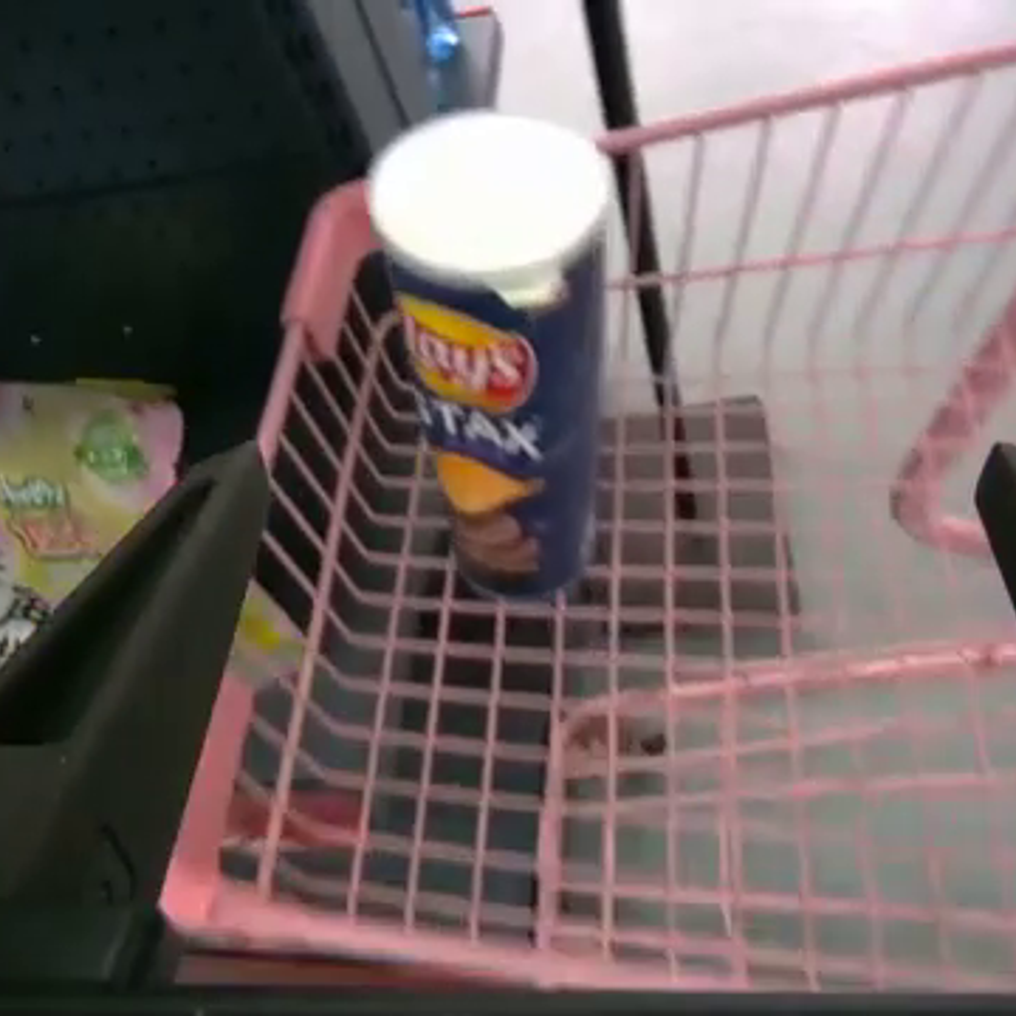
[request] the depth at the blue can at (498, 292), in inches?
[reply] 10.1 in.
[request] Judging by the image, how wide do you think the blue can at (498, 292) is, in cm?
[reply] About 6.3 cm, judging by the image.
